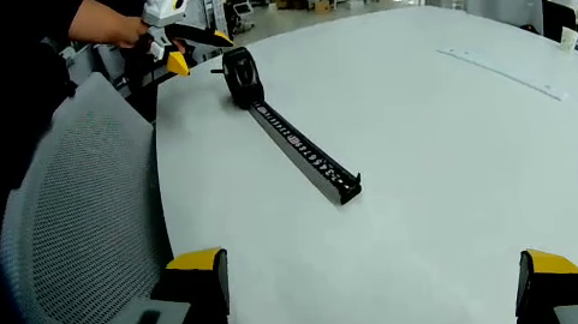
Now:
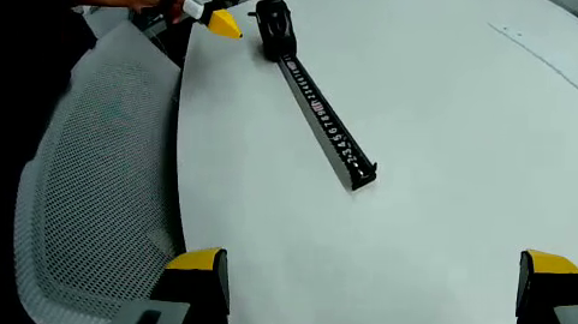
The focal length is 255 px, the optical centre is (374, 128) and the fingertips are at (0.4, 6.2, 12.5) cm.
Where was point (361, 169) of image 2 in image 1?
[347, 183]
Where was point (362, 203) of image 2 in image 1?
[350, 215]
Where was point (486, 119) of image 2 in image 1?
[451, 127]
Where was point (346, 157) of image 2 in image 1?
[330, 176]
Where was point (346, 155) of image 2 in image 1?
[330, 175]
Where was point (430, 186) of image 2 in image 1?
[412, 190]
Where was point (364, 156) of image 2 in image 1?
[347, 172]
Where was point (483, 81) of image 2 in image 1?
[442, 96]
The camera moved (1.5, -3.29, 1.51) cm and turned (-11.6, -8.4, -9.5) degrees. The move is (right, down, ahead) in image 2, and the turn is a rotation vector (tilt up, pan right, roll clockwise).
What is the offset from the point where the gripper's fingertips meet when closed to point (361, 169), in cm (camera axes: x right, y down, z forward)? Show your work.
Match in image 1: (347, 183)
Lens distortion: small
With the camera's turn undone = (347, 183) rotated by (11.6, 8.4, 9.5) degrees = (380, 129)
Parallax in y = 129 - 169 = -40 px
Pixels from centre = 129 - 128 = 1 px
Depth = (focal length * move down - pixels from centre * move ahead) / parallax = (255 * (-3.29) - 1 * 1.51) / (-40) = (-838.95 - 1.51) / (-40) = -840.46 / (-40) = 21.0 cm
Right of the camera = (x - centre x) * depth / focal length = (361 - 374) * 21.0 / 255 = -1.1 cm
Down from the camera = (y - centre y) * depth / focal length = (169 - 128) * 21.0 / 255 = 3.4 cm
Offset = (right, down, depth) - fingertips = (-1.1, 3.4, 21.0) - (0.4, 6.2, 12.5) = (-1.5, -2.8, 8.5) cm
Would closing now pinch that exact spot? no
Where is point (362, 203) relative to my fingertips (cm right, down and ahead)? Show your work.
Match in image 1: (350, 215)
Lens distortion: small
With the camera's turn undone = (350, 215) rotated by (11.6, 8.4, 9.5) degrees = (378, 158)
Parallax in y = 158 - 203 = -45 px
Pixels from centre = 158 - 128 = 30 px
Depth = (focal length * move down - pixels from centre * move ahead) / parallax = (255 * (-3.29) - 30 * 1.51) / (-45) = (-838.95 - 45.3) / (-45) = -884.25 / (-45) = 19.6 cm
Right of the camera ≈ -1.0 cm
Down from the camera ≈ 6.0 cm
Offset = (right, down, depth) - fingertips = (-1.0, 6.0, 19.6) - (0.4, 6.2, 12.5) = (-1.4, -0.2, 7.1) cm
Would closing now pinch that exact spot? no
